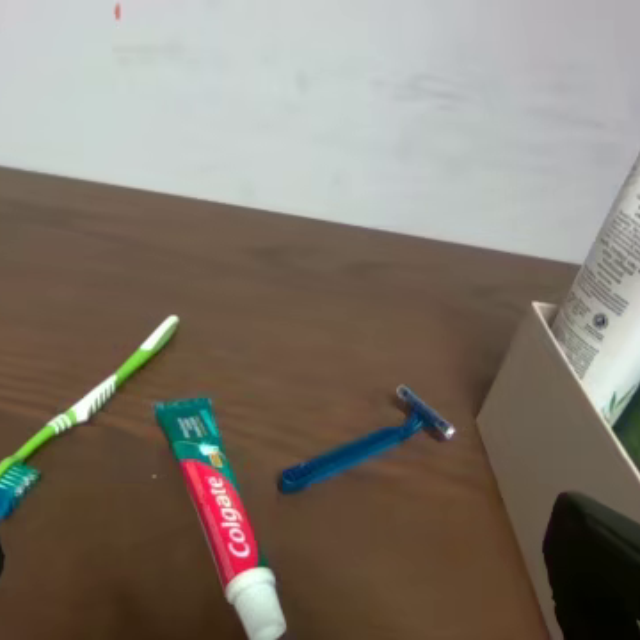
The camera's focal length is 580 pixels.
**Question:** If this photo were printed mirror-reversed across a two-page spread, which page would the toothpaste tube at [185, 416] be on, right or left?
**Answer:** right

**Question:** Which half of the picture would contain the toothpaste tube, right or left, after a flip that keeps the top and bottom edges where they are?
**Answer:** right

